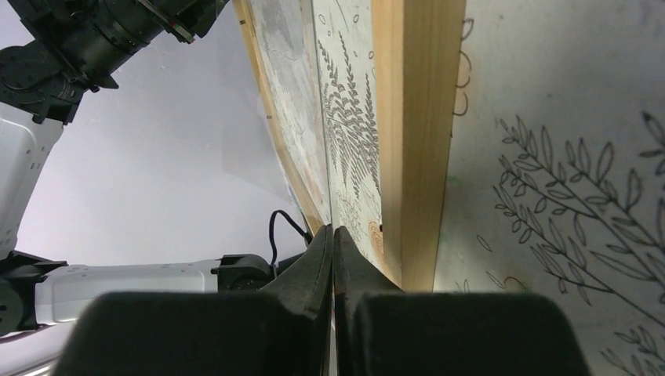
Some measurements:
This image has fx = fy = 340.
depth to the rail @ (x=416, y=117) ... 8.9 cm
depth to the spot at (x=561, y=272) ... 7.1 cm
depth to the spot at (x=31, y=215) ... 59.8 cm
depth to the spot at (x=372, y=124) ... 14.6 cm
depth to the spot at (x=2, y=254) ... 38.3 cm
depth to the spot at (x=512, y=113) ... 6.9 cm
